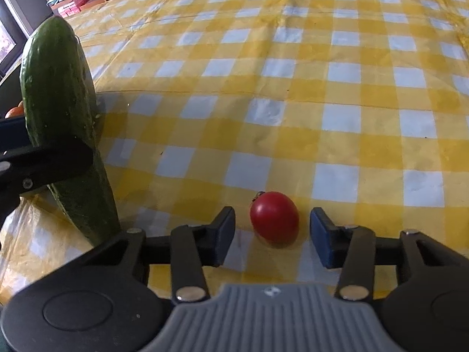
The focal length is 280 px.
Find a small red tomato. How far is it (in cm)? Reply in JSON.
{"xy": [274, 218], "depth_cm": 15.6}
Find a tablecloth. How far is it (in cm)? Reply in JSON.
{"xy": [352, 83], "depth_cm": 23.3}
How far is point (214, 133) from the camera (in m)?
0.22
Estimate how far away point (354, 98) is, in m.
0.22
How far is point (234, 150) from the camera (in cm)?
20.8
